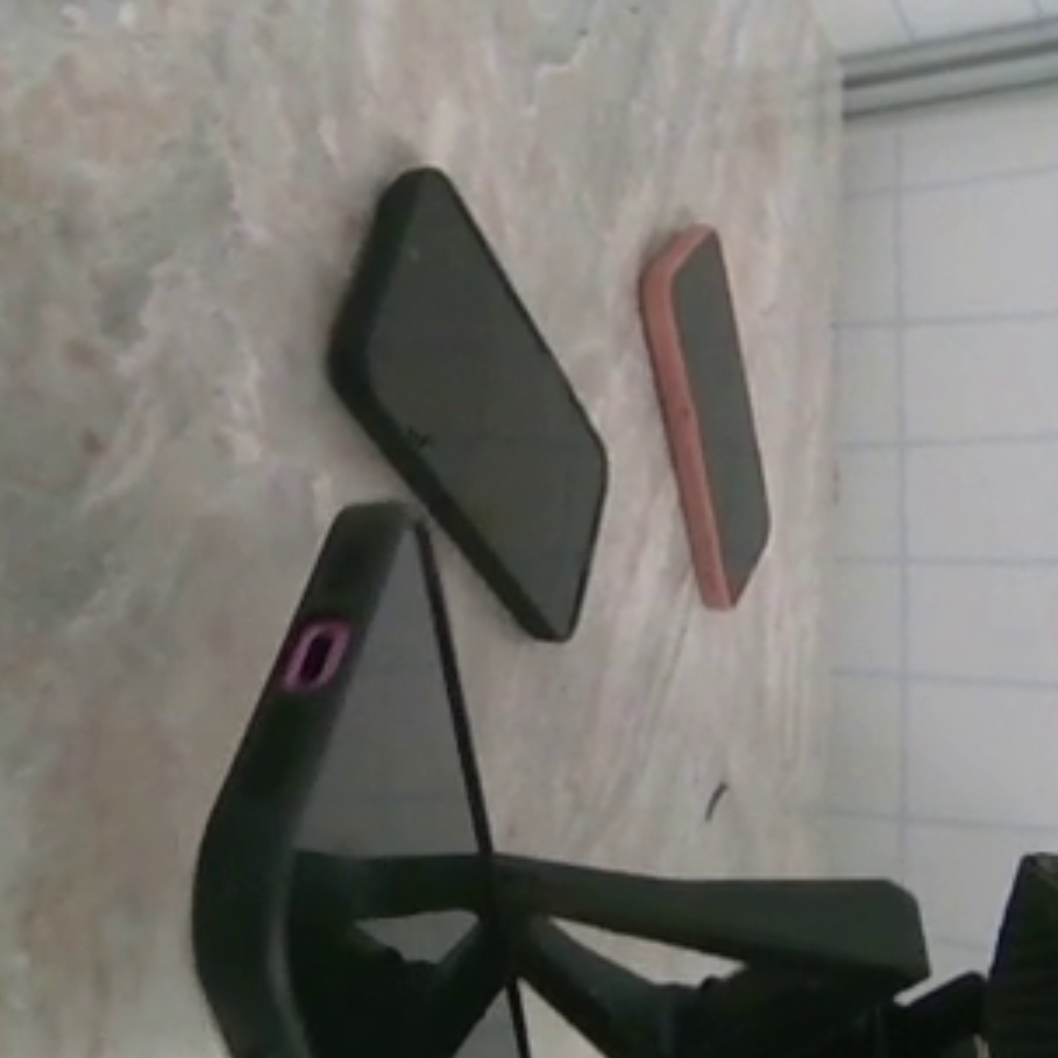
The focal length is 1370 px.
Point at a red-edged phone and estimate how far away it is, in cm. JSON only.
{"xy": [689, 284], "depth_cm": 52.7}
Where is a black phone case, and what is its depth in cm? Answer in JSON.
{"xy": [399, 200], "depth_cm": 35.3}
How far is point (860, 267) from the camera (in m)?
0.850
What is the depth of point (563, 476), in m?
0.429
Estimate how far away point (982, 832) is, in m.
0.744
